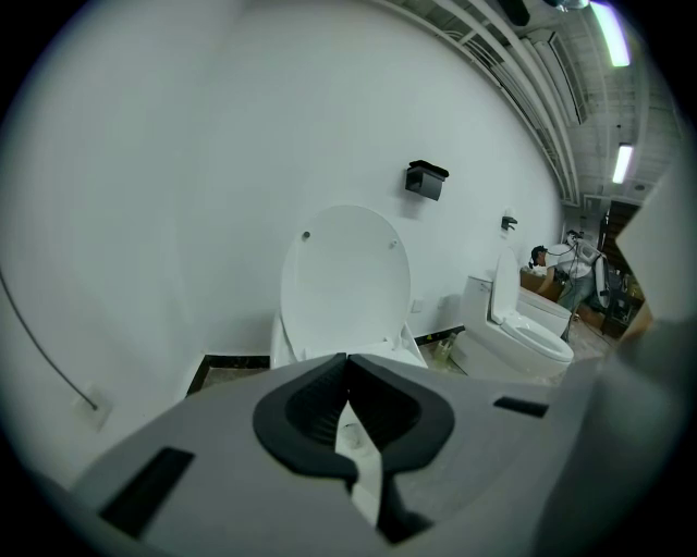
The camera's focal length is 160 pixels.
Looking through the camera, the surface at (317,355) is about 15.4 inches away.
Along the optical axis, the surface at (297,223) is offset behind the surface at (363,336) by 8.2 inches.
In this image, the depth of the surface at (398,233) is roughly 31.4 inches.
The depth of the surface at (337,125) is 22.3 inches.
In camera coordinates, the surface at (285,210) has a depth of 24.5 inches.
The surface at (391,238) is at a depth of 17.9 inches.
